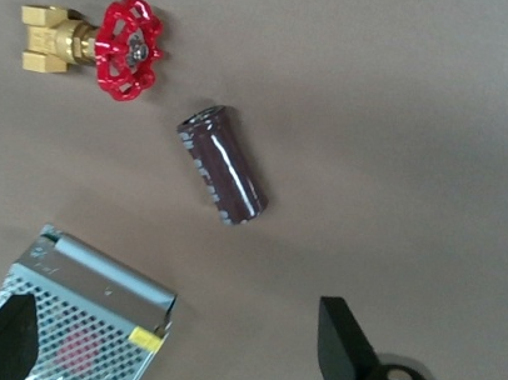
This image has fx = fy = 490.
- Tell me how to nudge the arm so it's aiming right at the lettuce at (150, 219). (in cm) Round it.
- No lettuce visible
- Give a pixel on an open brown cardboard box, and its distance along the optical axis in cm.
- No open brown cardboard box in view
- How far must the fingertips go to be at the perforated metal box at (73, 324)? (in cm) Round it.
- 15 cm
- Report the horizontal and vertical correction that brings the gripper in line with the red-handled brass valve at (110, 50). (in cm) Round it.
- Left: 3 cm, up: 10 cm
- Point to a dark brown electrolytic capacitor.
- (222, 163)
